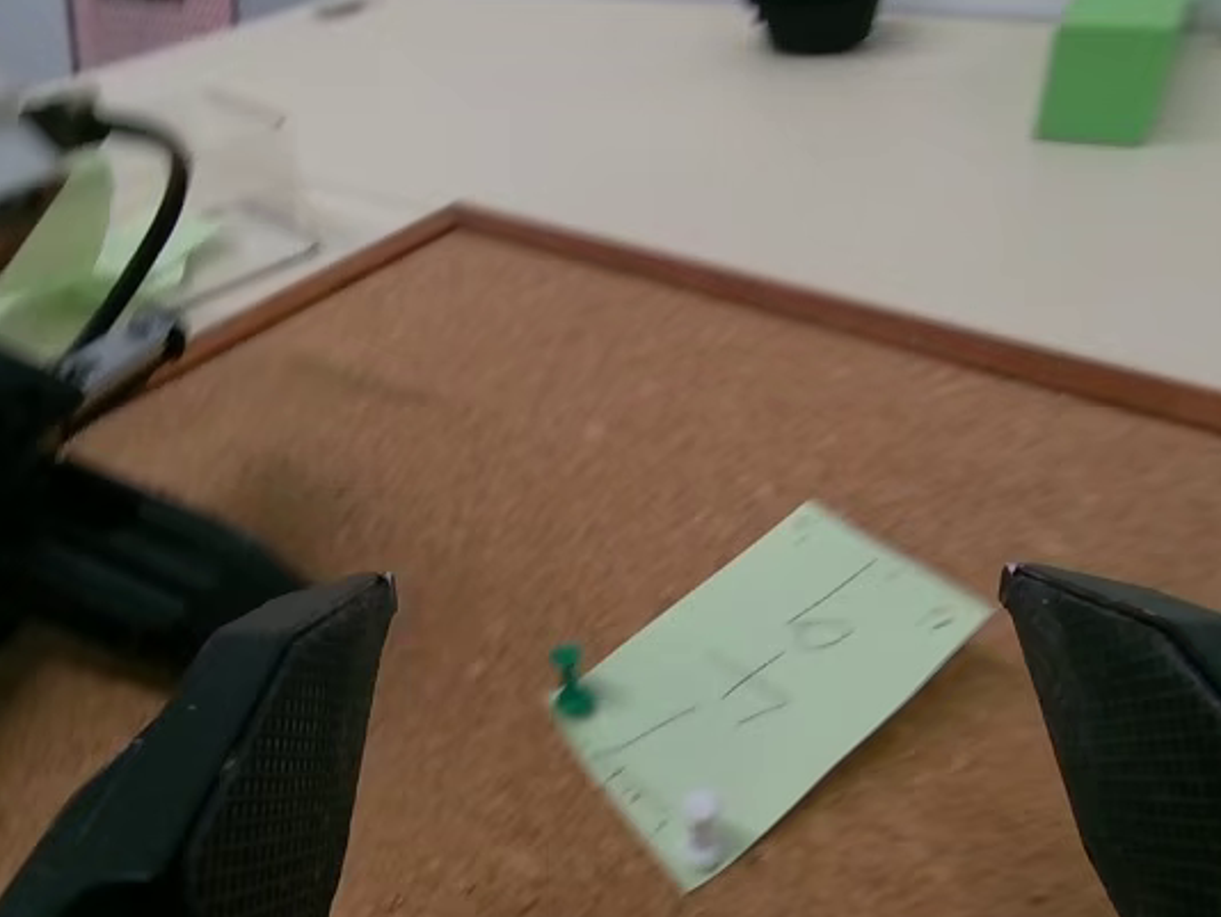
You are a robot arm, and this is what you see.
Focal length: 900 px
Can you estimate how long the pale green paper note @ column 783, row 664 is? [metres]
About 0.079 m, I think.
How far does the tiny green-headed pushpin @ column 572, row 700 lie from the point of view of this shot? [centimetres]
The camera is 17.8 cm from the tiny green-headed pushpin @ column 572, row 700.
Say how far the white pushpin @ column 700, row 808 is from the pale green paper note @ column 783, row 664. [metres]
Close to 0.041 m.
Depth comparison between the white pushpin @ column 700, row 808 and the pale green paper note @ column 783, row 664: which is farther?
The pale green paper note, it's more distant.
